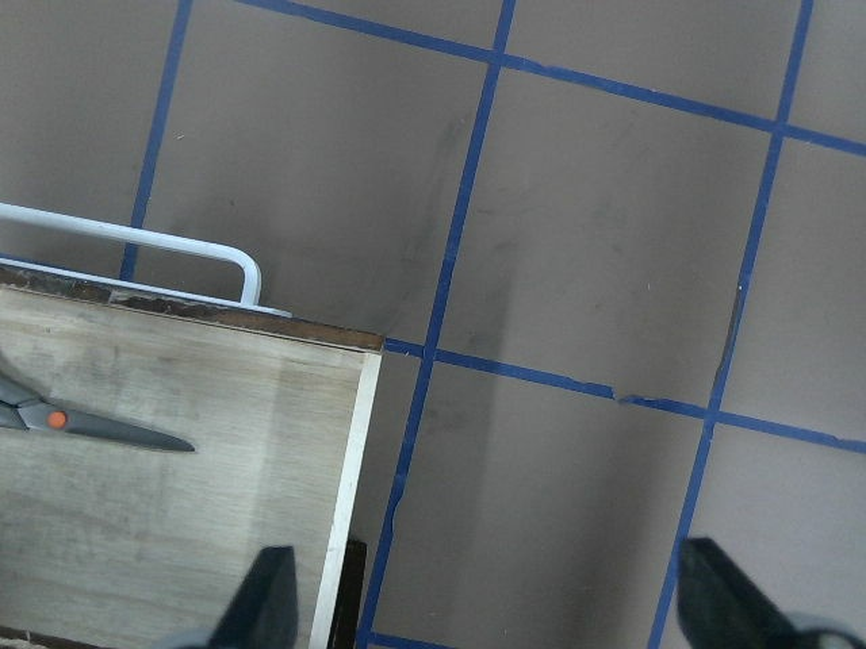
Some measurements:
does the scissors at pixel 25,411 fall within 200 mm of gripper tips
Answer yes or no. no
